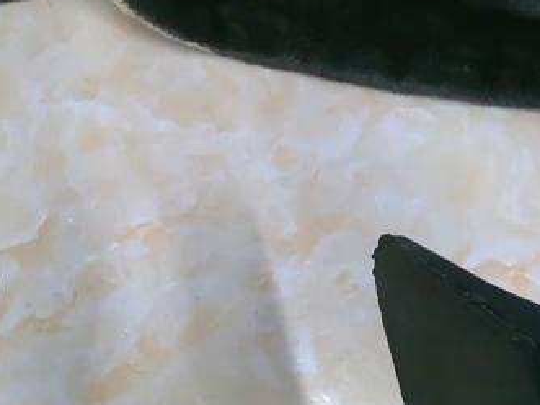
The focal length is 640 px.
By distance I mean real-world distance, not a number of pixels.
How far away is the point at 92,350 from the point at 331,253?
91 millimetres

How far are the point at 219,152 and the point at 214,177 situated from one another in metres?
0.010

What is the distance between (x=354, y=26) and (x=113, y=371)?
0.524ft

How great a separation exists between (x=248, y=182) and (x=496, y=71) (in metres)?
0.108

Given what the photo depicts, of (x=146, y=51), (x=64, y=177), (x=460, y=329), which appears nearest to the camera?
(x=460, y=329)

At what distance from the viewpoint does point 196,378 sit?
0.715 ft

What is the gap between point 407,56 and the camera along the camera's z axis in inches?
10.10

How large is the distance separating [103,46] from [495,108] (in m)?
0.161

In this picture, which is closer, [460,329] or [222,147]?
[460,329]

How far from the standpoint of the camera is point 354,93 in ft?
0.855

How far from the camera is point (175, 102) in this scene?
25.0 centimetres

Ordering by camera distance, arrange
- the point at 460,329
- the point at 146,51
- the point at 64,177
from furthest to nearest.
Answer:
the point at 146,51 → the point at 64,177 → the point at 460,329

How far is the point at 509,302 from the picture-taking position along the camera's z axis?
10.7 centimetres

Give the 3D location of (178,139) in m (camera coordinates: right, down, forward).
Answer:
(-0.036, -0.024, 0.245)

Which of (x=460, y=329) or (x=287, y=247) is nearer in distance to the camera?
(x=460, y=329)

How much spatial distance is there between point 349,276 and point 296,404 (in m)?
0.048

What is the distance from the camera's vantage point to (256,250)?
0.235 m

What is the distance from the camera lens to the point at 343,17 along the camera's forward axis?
25.7cm

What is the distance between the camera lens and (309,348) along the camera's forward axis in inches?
8.90

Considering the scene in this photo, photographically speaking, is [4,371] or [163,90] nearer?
[4,371]

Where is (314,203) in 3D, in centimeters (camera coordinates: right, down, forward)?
(1.6, 0.0, 24.3)

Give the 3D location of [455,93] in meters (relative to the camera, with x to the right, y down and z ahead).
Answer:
(0.073, -0.043, 0.259)

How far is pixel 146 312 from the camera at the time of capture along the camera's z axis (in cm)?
22.2
